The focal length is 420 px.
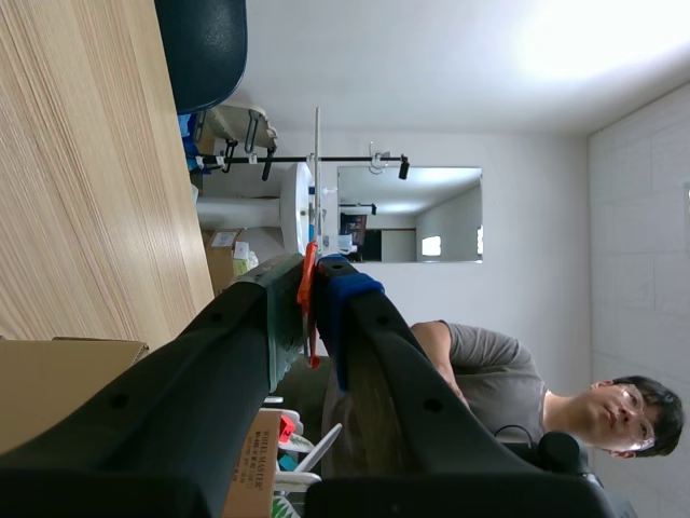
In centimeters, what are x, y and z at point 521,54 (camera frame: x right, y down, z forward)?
(66.8, -79.3, 163.6)

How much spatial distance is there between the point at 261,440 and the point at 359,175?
2.13 m

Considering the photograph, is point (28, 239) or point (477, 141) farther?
point (477, 141)

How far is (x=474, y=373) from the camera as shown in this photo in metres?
1.03

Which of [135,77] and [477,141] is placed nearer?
[135,77]

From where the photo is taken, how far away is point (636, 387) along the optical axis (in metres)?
0.92

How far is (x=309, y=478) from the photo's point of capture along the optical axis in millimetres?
639

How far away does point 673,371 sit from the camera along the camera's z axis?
193.4 cm

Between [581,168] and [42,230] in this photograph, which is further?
[581,168]

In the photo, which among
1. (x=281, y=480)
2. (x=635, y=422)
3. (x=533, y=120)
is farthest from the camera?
(x=533, y=120)

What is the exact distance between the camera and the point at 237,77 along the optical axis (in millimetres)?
502

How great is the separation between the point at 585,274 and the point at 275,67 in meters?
2.11

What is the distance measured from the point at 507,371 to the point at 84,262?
95.7 cm

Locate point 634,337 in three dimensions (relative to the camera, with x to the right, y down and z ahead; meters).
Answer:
(1.482, 0.421, 2.175)

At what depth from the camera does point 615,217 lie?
231.4 centimetres

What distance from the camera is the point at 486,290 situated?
2.55 m

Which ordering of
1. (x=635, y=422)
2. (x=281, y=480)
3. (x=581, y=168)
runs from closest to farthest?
(x=281, y=480), (x=635, y=422), (x=581, y=168)

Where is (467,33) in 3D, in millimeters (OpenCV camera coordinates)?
(420, -802, 1505)

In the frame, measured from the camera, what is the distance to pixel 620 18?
4.615 feet

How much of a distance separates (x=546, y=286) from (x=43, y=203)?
8.775ft

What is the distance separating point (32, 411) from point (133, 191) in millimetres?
266

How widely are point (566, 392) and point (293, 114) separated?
7.503 feet

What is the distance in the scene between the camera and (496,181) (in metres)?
2.54
